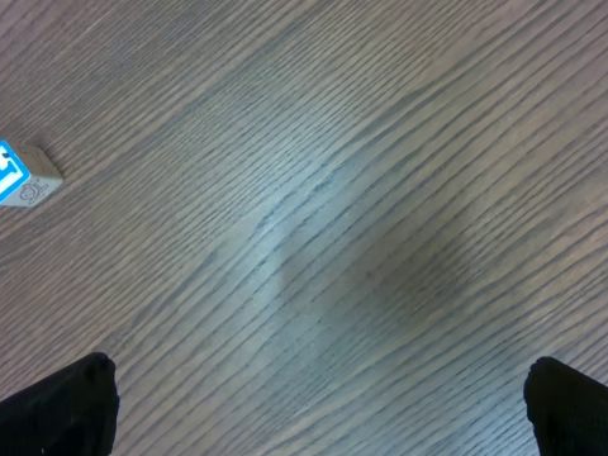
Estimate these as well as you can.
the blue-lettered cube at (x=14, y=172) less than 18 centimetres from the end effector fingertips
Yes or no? No.
